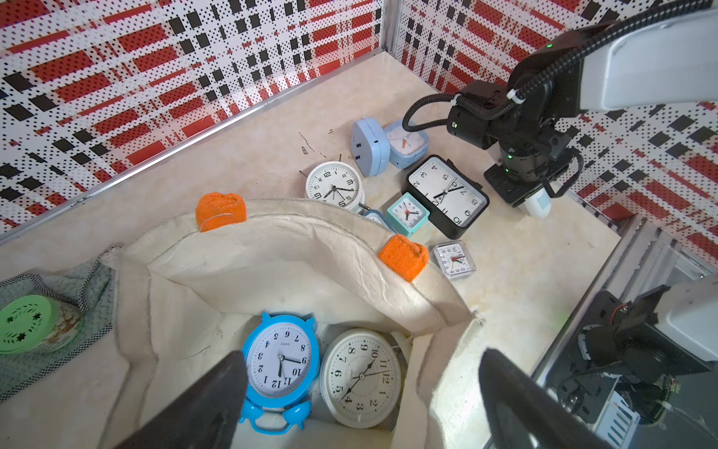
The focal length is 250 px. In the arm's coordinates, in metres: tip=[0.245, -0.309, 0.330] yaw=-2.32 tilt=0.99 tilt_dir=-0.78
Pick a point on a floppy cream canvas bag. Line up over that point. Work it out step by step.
Floppy cream canvas bag: pixel (272, 253)
Going straight down, the gripper lands at: (355, 372)
Error right in the picture ≈ -0.091 m
Error up in the picture ≈ 0.104 m
Picture right, in the arm's axes = (cos(yaw), sin(yaw)) = (cos(-2.32), sin(-2.32)) = (-0.681, -0.732)
Picture up, in the arm's axes = (-sin(yaw), cos(yaw)) = (0.732, -0.681)
Move = error right × picture right + error up × picture up = -0.091 × (-0.681, -0.732) + 0.104 × (0.732, -0.681) = (0.138, -0.004) m
Target = tip + move = (0.245, -0.309) + (0.138, -0.004) = (0.383, -0.313) m
Length of the move = √(0.138² + (-0.004)²) = 0.138 m
Lined up before moving (within 0.02 m)? 0.138 ≥ 0.02, so no
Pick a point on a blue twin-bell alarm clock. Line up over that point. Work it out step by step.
Blue twin-bell alarm clock: pixel (279, 362)
Going straight down, the gripper lands at: (355, 372)
Error right in the picture ≈ -0.104 m
Error up in the picture ≈ 0.012 m
Picture right, in the arm's axes = (cos(yaw), sin(yaw)) = (cos(-2.32), sin(-2.32)) = (-0.681, -0.732)
Picture up, in the arm's axes = (-sin(yaw), cos(yaw)) = (0.732, -0.681)
Move = error right × picture right + error up × picture up = -0.104 × (-0.681, -0.732) + 0.012 × (0.732, -0.681) = (0.080, 0.068) m
Target = tip + move = (0.245, -0.309) + (0.080, 0.068) = (0.325, -0.241) m
Length of the move = √(0.080² + 0.068²) = 0.105 m
Lined up before moving (within 0.02 m)? 0.105 ≥ 0.02, so no
